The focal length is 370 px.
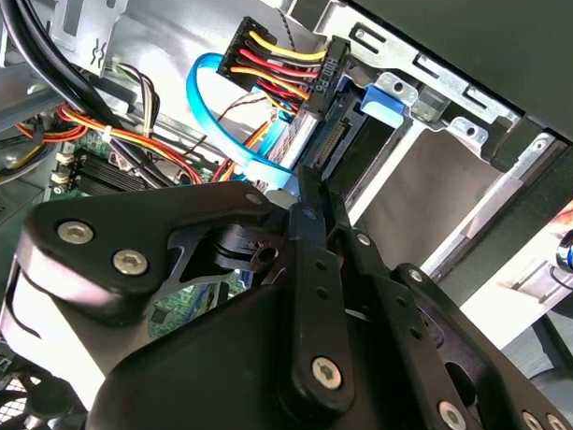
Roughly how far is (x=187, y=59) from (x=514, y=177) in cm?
23.9

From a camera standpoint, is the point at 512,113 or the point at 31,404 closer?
the point at 512,113

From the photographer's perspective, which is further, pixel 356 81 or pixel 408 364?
pixel 356 81

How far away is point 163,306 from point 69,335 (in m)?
0.346

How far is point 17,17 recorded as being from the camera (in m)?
0.155

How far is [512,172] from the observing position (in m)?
0.146

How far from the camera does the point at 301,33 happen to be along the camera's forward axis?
0.267m

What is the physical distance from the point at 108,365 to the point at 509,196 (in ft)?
0.502

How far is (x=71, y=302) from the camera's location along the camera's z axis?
2.72 inches

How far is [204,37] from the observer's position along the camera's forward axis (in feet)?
0.899

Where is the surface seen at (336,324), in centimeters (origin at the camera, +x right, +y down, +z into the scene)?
(1.0, 2.3, 7.7)

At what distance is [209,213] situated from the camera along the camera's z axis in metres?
0.099

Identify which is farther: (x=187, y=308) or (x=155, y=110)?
(x=187, y=308)

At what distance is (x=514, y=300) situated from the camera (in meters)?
0.402

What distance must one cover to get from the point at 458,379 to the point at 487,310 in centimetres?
37.2

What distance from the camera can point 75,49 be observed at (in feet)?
0.737

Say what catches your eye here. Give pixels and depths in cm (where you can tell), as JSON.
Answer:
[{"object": "pale blue data cable", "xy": [207, 116]}, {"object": "disk", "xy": [333, 137], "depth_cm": 15.7}, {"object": "blue latch", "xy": [385, 97], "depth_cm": 14.2}]

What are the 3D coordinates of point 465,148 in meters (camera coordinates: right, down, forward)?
(0.101, -0.038, 0.208)
